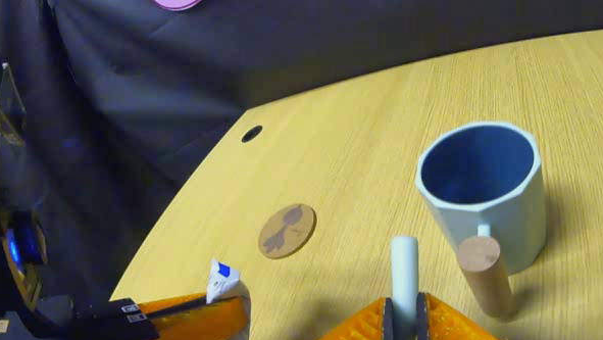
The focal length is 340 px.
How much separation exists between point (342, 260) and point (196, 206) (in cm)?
38.4

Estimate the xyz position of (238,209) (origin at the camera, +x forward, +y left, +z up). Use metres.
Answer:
(0.503, 0.101, -0.069)

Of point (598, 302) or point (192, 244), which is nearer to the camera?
point (598, 302)

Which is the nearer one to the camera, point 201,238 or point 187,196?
point 201,238

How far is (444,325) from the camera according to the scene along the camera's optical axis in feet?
0.34

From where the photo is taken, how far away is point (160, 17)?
23.37 inches

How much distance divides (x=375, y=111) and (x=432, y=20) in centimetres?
20.9

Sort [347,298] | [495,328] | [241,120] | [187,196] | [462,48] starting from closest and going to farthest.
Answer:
[495,328] < [347,298] < [462,48] < [187,196] < [241,120]

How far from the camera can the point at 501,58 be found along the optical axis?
1.371 ft

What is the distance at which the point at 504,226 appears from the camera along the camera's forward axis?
0.501 feet

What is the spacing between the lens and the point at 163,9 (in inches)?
22.83

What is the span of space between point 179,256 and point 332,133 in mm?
348

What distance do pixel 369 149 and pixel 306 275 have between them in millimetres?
205

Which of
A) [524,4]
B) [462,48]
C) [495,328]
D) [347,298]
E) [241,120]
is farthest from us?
[241,120]

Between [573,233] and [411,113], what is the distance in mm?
302

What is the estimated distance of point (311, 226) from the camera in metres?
0.37

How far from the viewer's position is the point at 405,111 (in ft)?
1.48

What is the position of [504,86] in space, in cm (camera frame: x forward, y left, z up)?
(36.6, -26.8, 13.2)

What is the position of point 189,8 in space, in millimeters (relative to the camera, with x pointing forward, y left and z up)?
(579, 264, 365)

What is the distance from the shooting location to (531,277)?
7.11 inches

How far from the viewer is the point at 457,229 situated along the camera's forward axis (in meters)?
0.17

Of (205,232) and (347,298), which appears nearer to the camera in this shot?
(347,298)

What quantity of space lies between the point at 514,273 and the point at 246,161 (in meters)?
0.51
